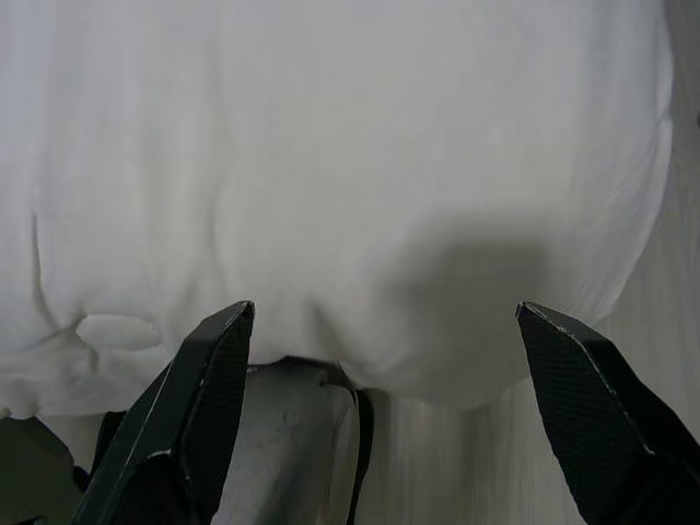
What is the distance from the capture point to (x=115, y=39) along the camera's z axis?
0.568 ft

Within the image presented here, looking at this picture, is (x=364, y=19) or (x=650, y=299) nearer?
(x=364, y=19)

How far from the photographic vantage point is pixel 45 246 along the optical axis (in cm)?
17.0

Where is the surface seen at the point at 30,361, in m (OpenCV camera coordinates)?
(-0.154, 0.053, 0.213)

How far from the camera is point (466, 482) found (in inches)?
21.55

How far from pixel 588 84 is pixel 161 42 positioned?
0.541 feet

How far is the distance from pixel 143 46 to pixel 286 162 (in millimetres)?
73

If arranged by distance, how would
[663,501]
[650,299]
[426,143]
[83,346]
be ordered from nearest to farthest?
[663,501]
[426,143]
[83,346]
[650,299]

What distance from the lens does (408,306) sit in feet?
0.578

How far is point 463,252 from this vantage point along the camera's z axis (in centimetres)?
16.7

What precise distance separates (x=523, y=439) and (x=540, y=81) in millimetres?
516

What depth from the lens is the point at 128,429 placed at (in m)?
0.069

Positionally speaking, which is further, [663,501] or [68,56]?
[68,56]

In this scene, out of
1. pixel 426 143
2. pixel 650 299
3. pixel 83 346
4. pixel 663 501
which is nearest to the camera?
pixel 663 501

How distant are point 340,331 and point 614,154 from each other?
0.127 meters

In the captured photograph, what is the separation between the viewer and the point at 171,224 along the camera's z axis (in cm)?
16.7

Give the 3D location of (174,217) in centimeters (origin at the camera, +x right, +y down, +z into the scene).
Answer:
(-6.6, -1.3, 16.7)

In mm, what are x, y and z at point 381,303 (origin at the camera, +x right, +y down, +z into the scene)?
(12, 20, 174)

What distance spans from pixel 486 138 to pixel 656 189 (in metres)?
0.079

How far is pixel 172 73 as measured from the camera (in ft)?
0.558

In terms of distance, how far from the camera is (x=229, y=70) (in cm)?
16.9

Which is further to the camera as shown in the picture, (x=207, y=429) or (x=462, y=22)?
(x=462, y=22)
